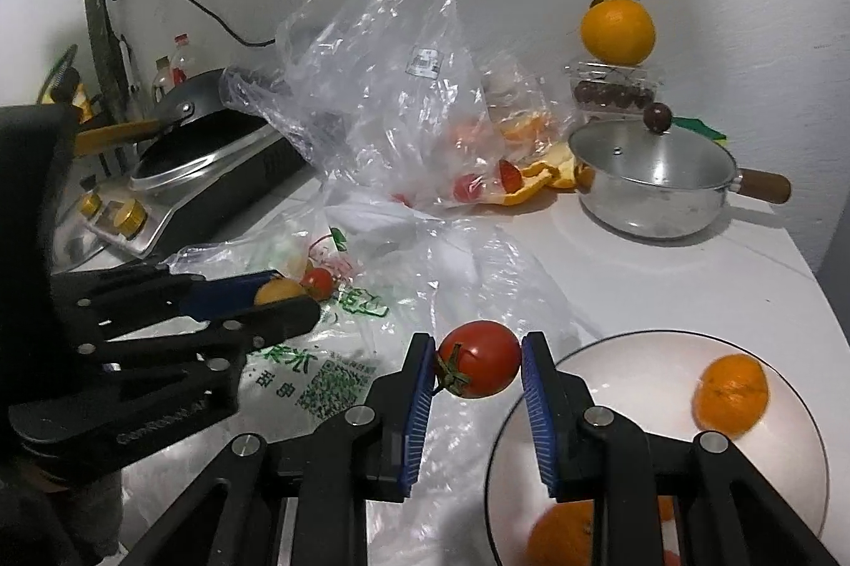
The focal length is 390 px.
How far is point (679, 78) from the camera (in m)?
0.497
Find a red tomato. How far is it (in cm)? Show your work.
Position in the image: (479, 360)
Edge pixels: (478, 321), (478, 399)
Size in pixels = 399 - 321 = 78 px
Physical size ~ 2.4 cm
Distance from the camera = focal length * physical size / size in pixels = 390 * 2.4 / 78 = 12.0 cm
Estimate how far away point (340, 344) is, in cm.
25.1
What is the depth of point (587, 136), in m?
0.363
